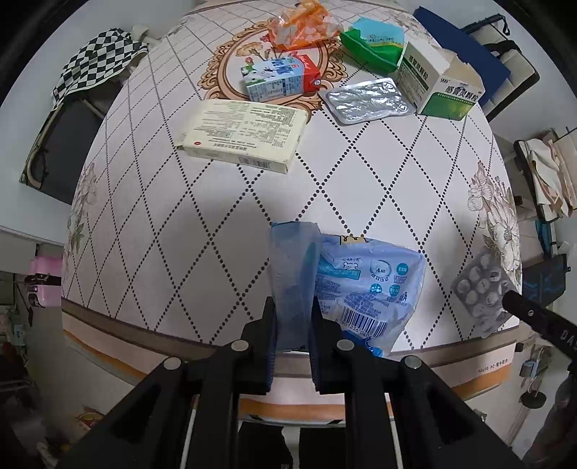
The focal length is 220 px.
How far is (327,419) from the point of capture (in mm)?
163

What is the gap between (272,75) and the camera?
0.636 feet

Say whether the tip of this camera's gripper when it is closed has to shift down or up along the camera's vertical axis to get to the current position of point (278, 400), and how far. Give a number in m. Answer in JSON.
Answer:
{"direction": "down", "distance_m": 0.111}

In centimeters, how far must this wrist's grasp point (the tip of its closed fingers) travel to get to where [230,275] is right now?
8.1

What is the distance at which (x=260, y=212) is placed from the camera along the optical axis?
0.200 metres

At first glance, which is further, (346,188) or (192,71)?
(192,71)

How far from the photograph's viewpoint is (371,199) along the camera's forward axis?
7.70 inches

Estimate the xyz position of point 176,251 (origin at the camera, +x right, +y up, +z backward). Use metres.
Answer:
(-0.111, -0.007, -0.199)

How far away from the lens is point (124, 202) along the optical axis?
0.213 meters

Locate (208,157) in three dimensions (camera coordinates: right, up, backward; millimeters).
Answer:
(-86, 92, -211)

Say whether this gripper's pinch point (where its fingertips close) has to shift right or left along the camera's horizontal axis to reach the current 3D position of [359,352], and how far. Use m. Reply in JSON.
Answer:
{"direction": "right", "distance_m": 0.025}

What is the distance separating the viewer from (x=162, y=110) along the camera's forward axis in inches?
9.25

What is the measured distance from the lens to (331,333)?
8.3 centimetres

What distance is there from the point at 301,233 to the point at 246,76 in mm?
216

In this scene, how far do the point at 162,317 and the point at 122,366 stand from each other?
106mm

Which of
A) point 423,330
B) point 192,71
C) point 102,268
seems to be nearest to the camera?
point 423,330

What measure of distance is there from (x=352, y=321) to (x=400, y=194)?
0.148 m

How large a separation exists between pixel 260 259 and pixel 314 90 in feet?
0.687

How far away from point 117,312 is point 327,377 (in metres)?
0.252

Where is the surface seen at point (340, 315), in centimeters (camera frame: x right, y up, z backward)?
(2.6, -3.6, -10.6)

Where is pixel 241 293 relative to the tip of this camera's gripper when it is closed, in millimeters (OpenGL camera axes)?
(-42, -9, -58)

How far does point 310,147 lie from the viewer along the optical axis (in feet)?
0.682

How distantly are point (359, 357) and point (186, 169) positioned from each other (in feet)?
0.768

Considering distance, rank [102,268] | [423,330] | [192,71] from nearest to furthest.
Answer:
[423,330] < [102,268] < [192,71]

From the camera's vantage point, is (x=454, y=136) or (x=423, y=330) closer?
(x=423, y=330)

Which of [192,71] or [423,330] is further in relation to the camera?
[192,71]

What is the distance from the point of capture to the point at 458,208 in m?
0.188
